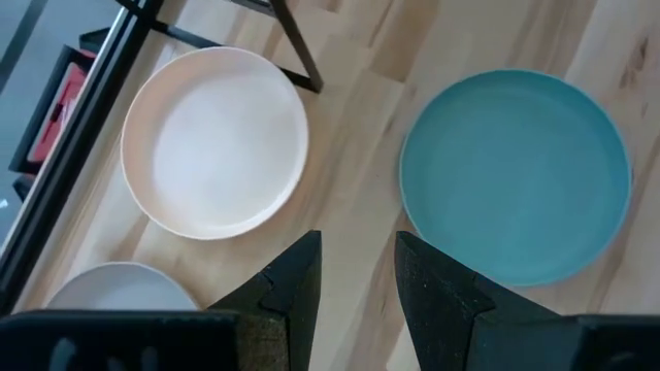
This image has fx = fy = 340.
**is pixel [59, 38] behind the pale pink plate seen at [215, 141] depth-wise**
yes

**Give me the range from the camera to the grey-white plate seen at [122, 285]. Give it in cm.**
Roughly 32.9 centimeters.

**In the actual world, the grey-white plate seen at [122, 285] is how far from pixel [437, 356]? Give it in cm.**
approx 34.9 centimeters

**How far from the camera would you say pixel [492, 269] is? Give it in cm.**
I'd estimate 28.9 centimeters.

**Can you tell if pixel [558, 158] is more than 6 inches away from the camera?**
yes

